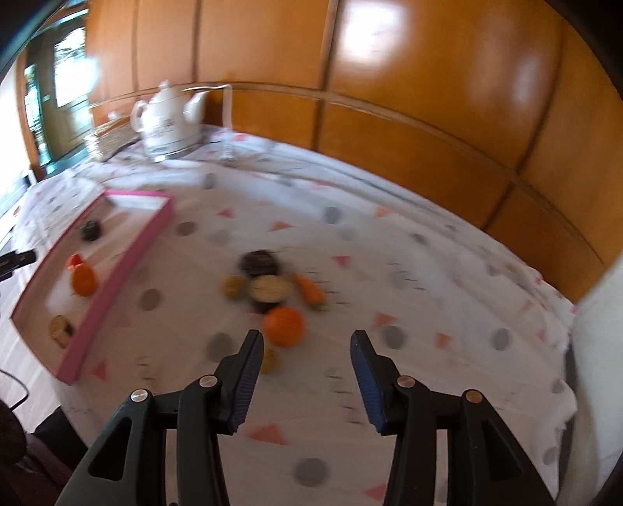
### Is the left half of the image free of the part of the pink-rimmed shallow box at pixel (131, 218)?
no

### If this photo were cut into a left photo and a right photo, which one, left or right, would the pink-rimmed shallow box at pixel (131, 218) mostly be missing from?
right

